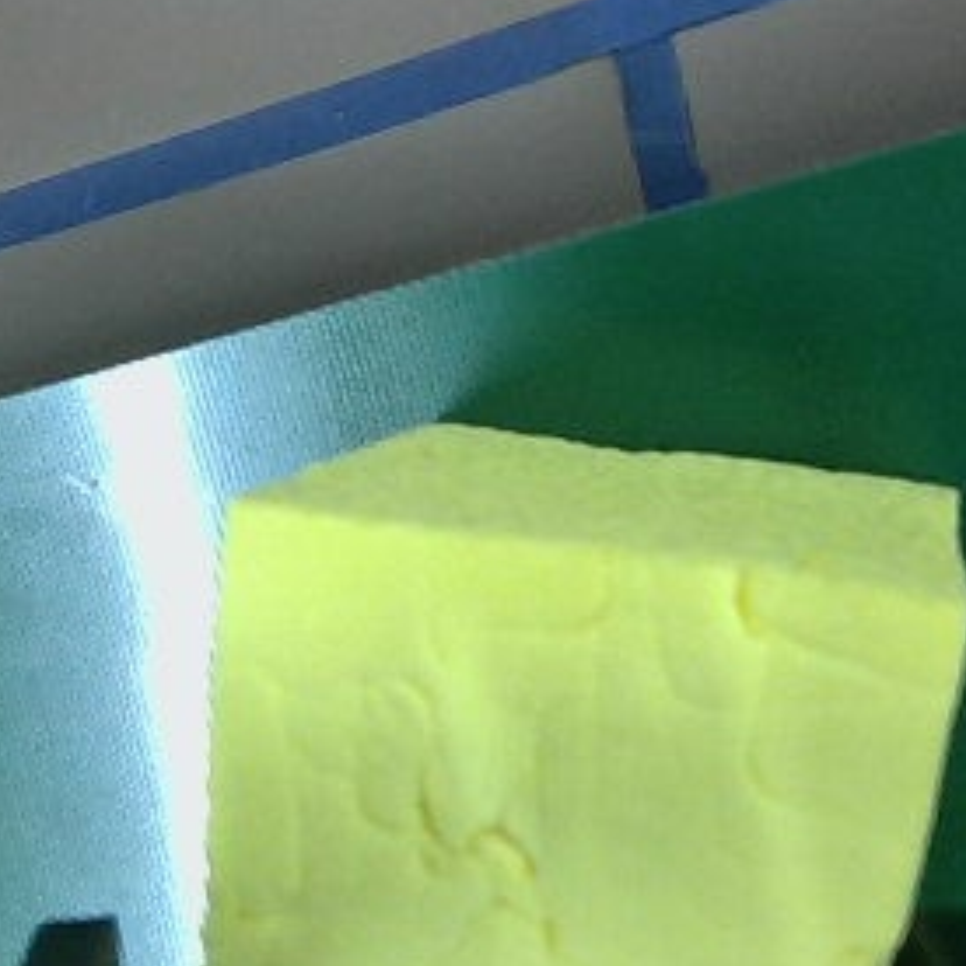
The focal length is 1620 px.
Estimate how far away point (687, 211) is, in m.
0.183
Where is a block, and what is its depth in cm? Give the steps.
Location: (565, 827)
Edges: (212, 802), (915, 884)
Size in the image = sqrt((915 - 212)^2 + (884 - 802)^2) = 708 px
Real size: about 6.0 cm
Distance from the camera = focal length * real size / size in the image = 1620 * 6.0 / 708 = 13.7 cm
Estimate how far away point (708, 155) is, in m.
0.250
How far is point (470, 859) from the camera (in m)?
0.139
